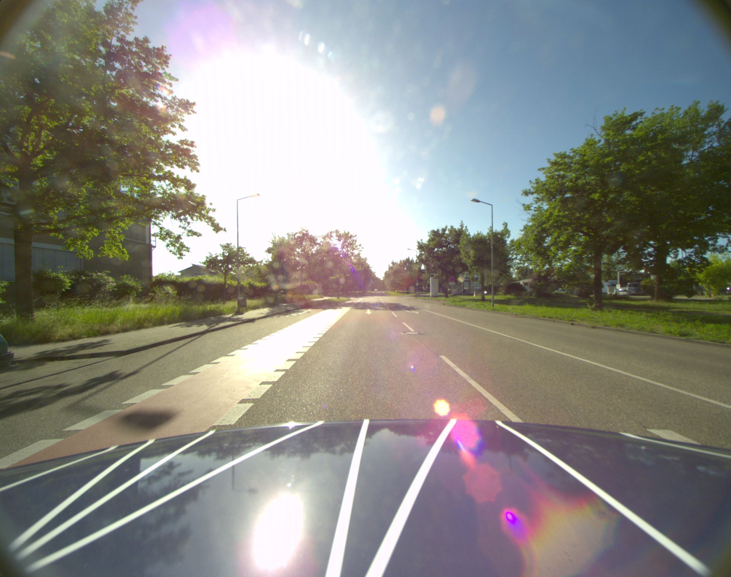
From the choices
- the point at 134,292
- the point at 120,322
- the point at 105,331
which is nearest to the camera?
the point at 105,331

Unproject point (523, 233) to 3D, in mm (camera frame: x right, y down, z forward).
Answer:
(10264, -3826, 16882)

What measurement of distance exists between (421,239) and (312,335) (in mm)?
33094

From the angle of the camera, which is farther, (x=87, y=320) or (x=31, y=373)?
(x=87, y=320)

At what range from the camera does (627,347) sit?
25.3ft

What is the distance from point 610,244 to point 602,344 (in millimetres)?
7314

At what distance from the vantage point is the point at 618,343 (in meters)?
8.33

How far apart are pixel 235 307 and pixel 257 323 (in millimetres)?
6851

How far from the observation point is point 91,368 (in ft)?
20.1

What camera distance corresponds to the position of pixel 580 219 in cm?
1190

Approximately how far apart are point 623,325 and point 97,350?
61.6 ft

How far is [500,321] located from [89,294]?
25.0 meters

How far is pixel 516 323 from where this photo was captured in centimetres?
1340

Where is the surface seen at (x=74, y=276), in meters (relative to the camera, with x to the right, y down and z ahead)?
(-18.20, -0.91, 15.99)

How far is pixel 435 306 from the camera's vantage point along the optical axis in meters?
25.7

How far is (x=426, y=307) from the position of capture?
24.0 m

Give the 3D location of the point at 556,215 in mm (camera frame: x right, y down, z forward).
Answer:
(9077, -3649, 12270)

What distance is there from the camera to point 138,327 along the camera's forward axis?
1088cm

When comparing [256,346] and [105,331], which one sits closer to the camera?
[256,346]

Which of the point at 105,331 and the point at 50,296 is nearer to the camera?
the point at 105,331

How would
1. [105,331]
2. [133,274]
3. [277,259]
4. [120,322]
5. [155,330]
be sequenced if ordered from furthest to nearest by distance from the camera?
[277,259], [133,274], [155,330], [120,322], [105,331]

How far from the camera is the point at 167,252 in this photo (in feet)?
46.2

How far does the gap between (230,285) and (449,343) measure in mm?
23696
